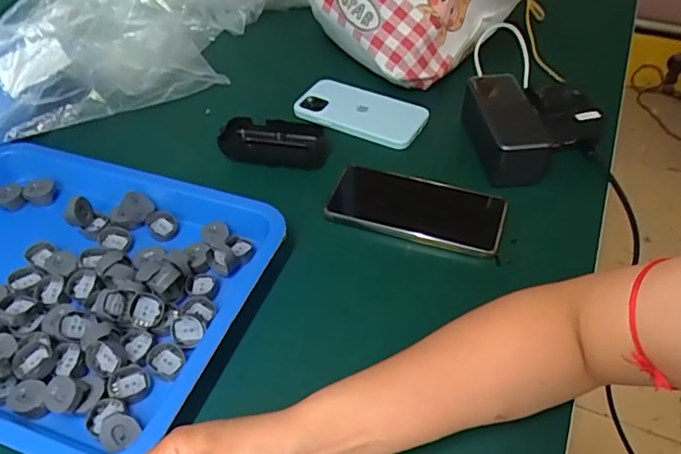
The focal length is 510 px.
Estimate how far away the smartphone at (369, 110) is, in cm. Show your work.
Edge pixels: (301, 95), (421, 131)
Real span across the line of sight ≈ 14.7 cm
Apparent span = √((421 - 301)² + (131 - 95)²) = 125 px
Distance = focal length × real span / apparent span = 510 × 14.7 / 125 = 60.0 cm
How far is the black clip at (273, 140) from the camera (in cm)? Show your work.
Edge pixels: (217, 138), (328, 148)
Real span across the line of sight ≈ 12.2 cm
Apparent span = √((328 - 217)² + (148 - 138)²) = 111 px
Distance = focal length × real span / apparent span = 510 × 12.2 / 111 = 56.1 cm
